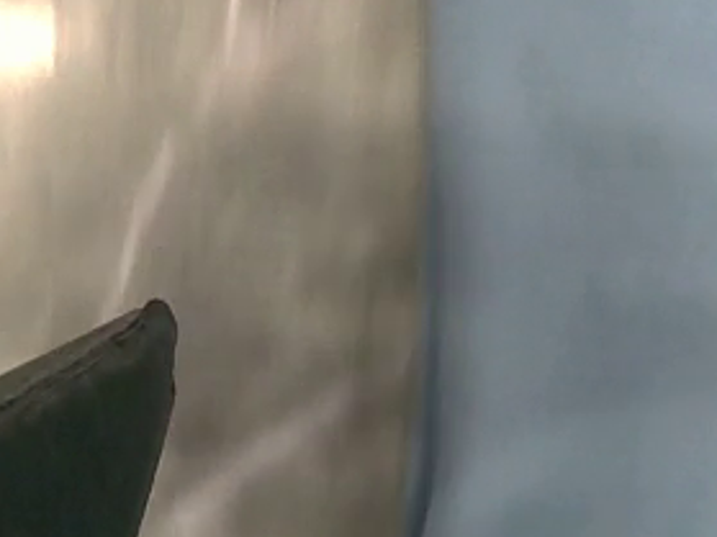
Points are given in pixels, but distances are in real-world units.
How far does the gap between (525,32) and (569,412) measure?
8.5 cm

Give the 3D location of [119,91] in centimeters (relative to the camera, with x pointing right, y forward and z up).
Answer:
(-4.4, 19.3, 3.3)

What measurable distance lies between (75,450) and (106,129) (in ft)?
0.283

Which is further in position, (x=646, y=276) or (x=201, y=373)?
(x=646, y=276)

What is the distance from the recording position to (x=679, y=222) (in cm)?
22.6

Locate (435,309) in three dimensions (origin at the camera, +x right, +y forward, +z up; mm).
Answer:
(17, 214, -9)

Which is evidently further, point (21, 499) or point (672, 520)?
point (672, 520)

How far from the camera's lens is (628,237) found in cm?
22.3

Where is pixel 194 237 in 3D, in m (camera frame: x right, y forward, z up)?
(-0.031, 0.200, 0.006)

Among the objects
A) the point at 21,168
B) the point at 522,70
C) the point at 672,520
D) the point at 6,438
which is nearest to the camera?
the point at 6,438

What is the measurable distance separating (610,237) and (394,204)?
0.168ft

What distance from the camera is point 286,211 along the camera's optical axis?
20.3 cm

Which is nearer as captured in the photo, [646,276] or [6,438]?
[6,438]

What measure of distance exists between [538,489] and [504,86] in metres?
0.090

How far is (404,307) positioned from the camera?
0.696 ft

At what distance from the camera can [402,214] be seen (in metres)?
0.209

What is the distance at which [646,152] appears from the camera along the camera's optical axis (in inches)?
8.71

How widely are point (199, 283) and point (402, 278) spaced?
4.1 centimetres

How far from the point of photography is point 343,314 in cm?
20.9

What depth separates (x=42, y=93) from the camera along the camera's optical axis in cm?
19.0

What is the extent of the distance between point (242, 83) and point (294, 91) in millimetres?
10

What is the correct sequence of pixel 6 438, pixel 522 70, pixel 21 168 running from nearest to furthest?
pixel 6 438
pixel 21 168
pixel 522 70

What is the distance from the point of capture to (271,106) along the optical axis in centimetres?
20.0
